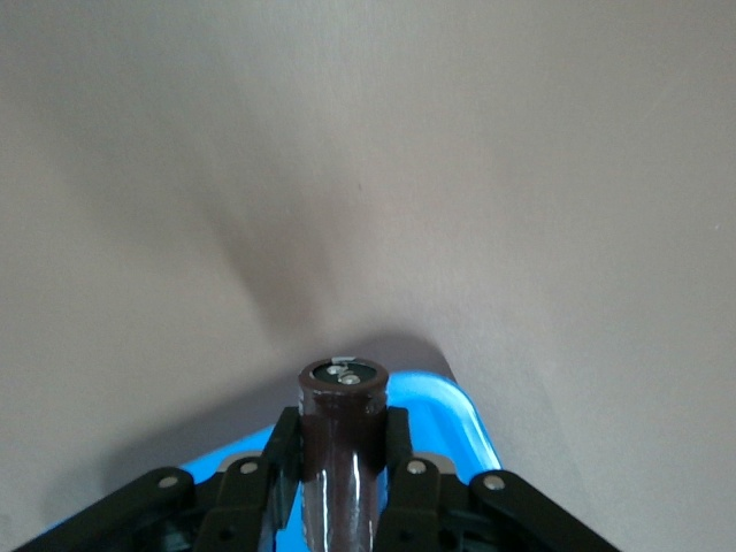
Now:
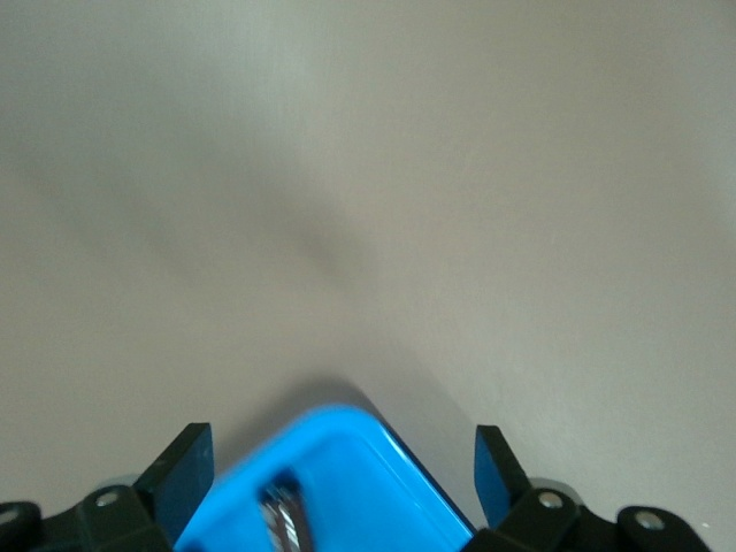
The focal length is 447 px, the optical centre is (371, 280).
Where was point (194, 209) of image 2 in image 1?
[293, 78]
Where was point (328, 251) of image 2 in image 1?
[450, 175]
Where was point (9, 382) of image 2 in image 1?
[6, 249]
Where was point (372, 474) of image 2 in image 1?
[429, 448]
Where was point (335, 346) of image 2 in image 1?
[426, 295]
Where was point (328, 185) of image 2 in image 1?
[473, 90]
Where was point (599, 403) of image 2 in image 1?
[699, 422]
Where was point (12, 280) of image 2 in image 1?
[27, 114]
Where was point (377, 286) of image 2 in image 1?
[497, 234]
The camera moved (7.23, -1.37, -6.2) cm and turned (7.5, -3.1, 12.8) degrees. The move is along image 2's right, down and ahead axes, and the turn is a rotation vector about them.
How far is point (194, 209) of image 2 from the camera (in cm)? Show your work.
In image 1: (293, 78)
Lens distortion: small
With the camera's turn undone = (293, 78) rotated by (-7.5, 3.1, -12.8) degrees = (286, 164)
Parallax in x = 286 - 194 = 92 px
Pixels from centre = 286 - 371 = -85 px
Depth = (focal length × move right - pixels from centre × move ahead) / parallax = (447 × 7.23 - (-85) × (-6.2)) / 92 = (3231.81 - 527) / 92 = 2704.81 / 92 = 29.4 cm
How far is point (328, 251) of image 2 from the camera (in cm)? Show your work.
In image 1: (450, 175)
Lens distortion: small
With the camera's turn undone = (450, 175) rotated by (-7.5, 3.1, -12.8) degrees = (454, 217)
Parallax in x = 454 - 328 = 126 px
Pixels from centre = 454 - 371 = 83 px
Depth = (focal length × move right - pixels from centre × move ahead) / parallax = (447 × 7.23 - 83 × (-6.2)) / 126 = (3231.81 - (-514.6)) / 126 = 3746.41 / 126 = 29.7 cm
